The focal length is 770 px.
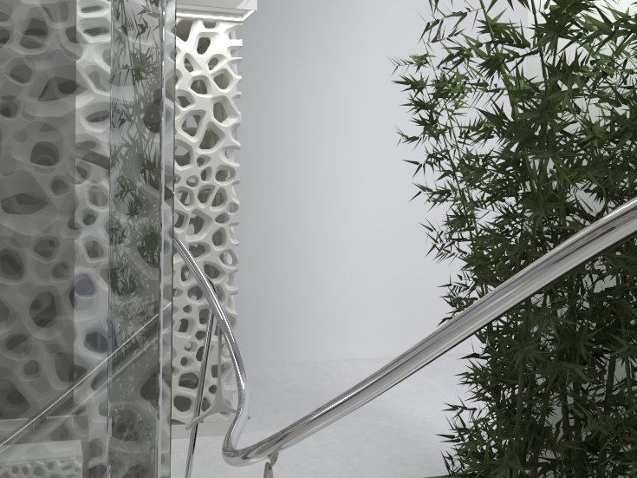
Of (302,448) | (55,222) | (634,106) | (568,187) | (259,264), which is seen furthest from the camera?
(259,264)

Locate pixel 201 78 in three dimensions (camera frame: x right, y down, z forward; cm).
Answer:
(-87, -119, 565)

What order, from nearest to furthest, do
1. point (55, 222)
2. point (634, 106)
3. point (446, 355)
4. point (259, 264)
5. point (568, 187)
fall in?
point (55, 222), point (634, 106), point (568, 187), point (259, 264), point (446, 355)

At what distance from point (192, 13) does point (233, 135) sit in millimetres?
952

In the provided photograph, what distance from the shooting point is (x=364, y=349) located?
8695mm

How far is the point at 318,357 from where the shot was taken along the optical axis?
335 inches

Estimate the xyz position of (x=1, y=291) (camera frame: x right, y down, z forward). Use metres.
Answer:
(-0.38, 0.06, 0.90)

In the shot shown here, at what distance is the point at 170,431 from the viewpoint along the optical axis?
983 millimetres

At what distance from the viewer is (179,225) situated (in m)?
6.78

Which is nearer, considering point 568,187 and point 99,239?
point 99,239

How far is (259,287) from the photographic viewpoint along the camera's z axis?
823 centimetres

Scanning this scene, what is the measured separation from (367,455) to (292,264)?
10.4 ft

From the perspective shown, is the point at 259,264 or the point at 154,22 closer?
the point at 154,22

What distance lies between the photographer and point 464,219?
168 inches

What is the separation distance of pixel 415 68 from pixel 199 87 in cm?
301

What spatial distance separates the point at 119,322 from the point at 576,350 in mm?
3107

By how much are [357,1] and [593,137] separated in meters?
5.48

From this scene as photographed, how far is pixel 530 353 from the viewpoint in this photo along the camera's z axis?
3.18 m

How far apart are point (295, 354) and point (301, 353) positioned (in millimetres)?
71

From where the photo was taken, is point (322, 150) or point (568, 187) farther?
point (322, 150)

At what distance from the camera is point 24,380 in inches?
36.1

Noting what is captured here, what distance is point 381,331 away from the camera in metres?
8.76

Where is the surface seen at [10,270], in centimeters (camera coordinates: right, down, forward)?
(-37, 4, 90)
